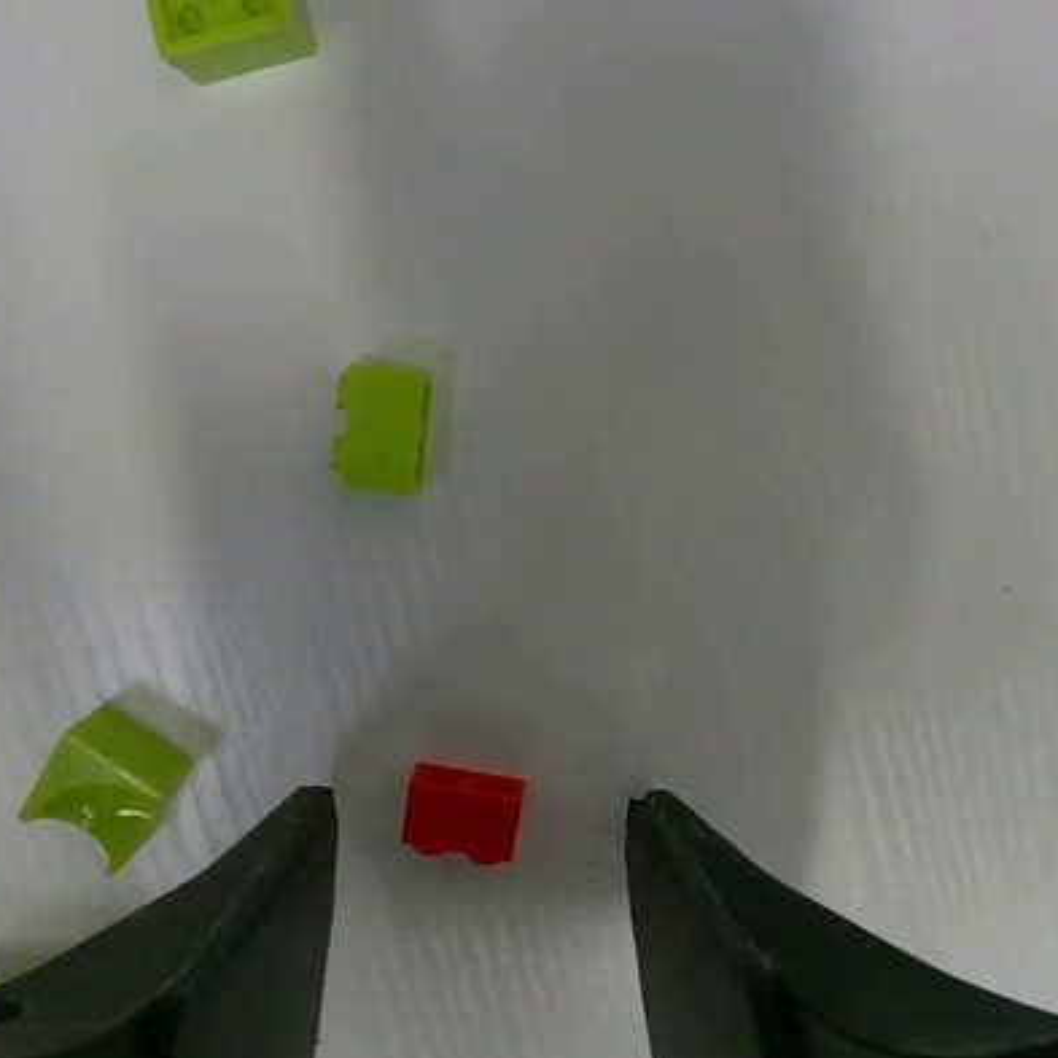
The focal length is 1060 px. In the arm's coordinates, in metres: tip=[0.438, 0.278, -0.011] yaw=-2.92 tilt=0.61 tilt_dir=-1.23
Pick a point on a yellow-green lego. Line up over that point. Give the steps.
Yellow-green lego: at (238, 39)
Going straight down, the gripper lands at: (478, 812)
Offset right in the picture ~ -0.026 m
Offset up in the picture ~ 0.097 m
Picture right, in the arm's axes = (cos(yaw), sin(yaw)) = (cos(-2.92), sin(-2.92)) = (-0.976, -0.220)
Picture up, in the arm's axes = (-sin(yaw), cos(yaw)) = (0.220, -0.976)
Move = offset right * picture right + offset up * picture up = -0.026 * (-0.976, -0.220) + 0.097 * (0.220, -0.976) = (0.047, -0.089) m
New position = tip + move = (0.438, 0.278) + (0.047, -0.089) = (0.485, 0.189) m
Length of the move = sqrt(0.047**2 + (-0.089)**2) = 0.101 m
Already lined up (within 0.02 m)? 0.101 >= 0.02, so no
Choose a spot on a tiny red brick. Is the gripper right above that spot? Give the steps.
Tiny red brick: at (464, 808)
Going straight down, the gripper lands at: (478, 812)
Offset right in the picture ~ -0.002 m
Offset up in the picture ~ 0.001 m
Picture right, in the arm's axes = (cos(yaw), sin(yaw)) = (cos(-2.92), sin(-2.92)) = (-0.976, -0.220)
Picture up, in the arm's axes = (-sin(yaw), cos(yaw)) = (0.220, -0.976)
Move = offset right * picture right + offset up * picture up = -0.002 * (-0.976, -0.220) + 0.001 * (0.220, -0.976) = (0.002, -0.001) m
New position = tip + move = (0.438, 0.278) + (0.002, -0.001) = (0.440, 0.277) m
Length of the move = sqrt(0.002**2 + (-0.001)**2) = 0.002 m
Lined up (within 0.02 m)? 0.002 < 0.02, so yes
